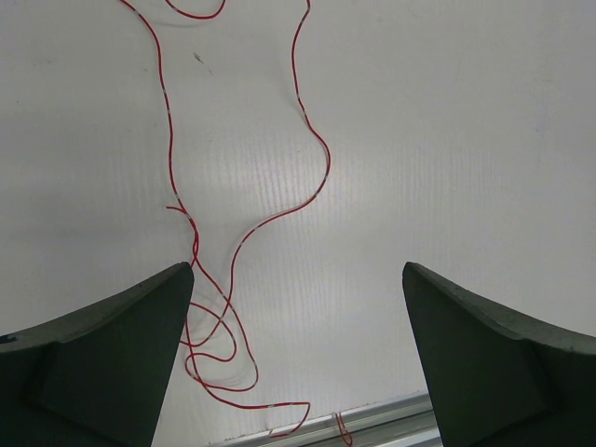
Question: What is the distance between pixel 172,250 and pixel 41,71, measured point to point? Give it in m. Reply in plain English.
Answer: distance from pixel 172,250 to pixel 41,71 is roughly 0.127 metres

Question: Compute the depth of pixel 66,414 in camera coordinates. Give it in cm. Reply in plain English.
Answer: Measured from the camera, pixel 66,414 is 7.1 centimetres away.

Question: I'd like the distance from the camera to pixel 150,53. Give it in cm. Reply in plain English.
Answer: The estimated depth of pixel 150,53 from the camera is 22.2 centimetres.

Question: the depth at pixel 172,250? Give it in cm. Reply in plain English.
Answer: Pixel 172,250 is at a depth of 24.1 centimetres.

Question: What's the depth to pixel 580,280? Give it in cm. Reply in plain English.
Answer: Pixel 580,280 has a depth from the camera of 36.6 centimetres.

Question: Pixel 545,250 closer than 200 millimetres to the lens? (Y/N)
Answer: N.

